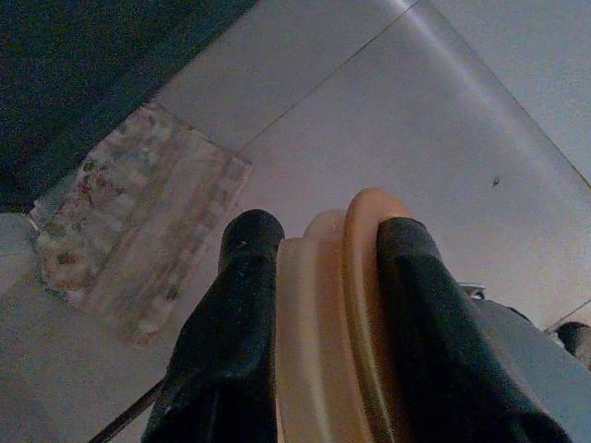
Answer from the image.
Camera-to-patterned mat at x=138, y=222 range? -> approx. 72.8 cm
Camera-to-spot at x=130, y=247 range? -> approx. 73.2 cm
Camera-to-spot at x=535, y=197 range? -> approx. 64.5 cm
